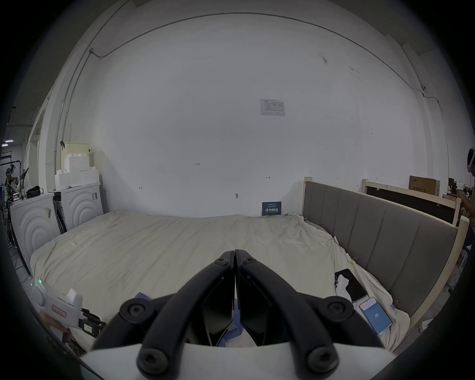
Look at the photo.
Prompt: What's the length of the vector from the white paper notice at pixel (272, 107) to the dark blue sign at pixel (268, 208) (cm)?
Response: My estimate is 92.2 centimetres.

